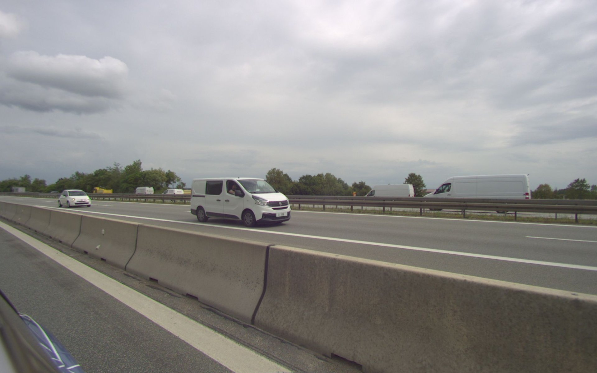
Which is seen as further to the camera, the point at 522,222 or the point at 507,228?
the point at 522,222

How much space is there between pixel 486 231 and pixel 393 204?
6478 millimetres

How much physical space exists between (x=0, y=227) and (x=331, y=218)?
14.3 m

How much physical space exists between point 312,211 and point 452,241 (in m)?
12.1

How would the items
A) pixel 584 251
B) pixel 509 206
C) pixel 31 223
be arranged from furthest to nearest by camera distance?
1. pixel 509 206
2. pixel 31 223
3. pixel 584 251

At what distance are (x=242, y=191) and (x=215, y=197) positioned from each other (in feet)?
4.95

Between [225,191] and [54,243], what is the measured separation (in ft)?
23.0

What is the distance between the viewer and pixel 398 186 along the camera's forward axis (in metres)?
37.6

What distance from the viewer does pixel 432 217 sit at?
15.5 m

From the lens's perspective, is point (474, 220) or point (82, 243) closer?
point (82, 243)

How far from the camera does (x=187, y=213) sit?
14.3m

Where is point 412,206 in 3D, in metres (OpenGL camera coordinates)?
(6.09, -1.04, -15.99)

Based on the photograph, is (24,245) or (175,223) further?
(175,223)

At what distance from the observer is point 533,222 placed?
1273cm

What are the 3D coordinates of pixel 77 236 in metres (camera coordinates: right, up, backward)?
(-5.54, -1.27, -7.97)

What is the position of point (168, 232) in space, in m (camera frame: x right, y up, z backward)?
(-4.33, -1.60, -10.70)

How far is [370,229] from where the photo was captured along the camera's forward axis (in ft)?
36.8

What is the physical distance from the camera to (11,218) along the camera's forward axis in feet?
48.9

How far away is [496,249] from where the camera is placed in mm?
7281

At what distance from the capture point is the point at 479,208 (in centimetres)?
1405

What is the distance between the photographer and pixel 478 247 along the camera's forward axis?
7681 millimetres

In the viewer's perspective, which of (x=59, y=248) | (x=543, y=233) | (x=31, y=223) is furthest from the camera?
(x=31, y=223)

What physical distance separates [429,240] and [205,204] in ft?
29.8
